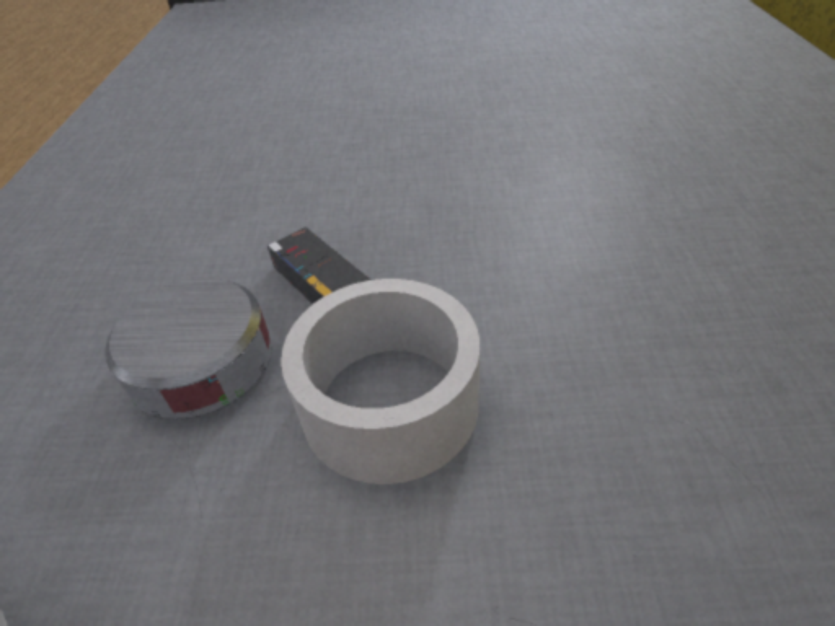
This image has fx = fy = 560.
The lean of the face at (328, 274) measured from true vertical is 90 degrees.
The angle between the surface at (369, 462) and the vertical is 0 degrees.
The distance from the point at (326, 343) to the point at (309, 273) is 7.2 centimeters.
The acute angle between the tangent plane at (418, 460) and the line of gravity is 0 degrees.
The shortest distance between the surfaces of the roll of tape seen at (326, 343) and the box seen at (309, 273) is 2.3 centimeters.
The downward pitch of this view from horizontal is 45 degrees.
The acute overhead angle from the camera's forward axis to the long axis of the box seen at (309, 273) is 36 degrees.
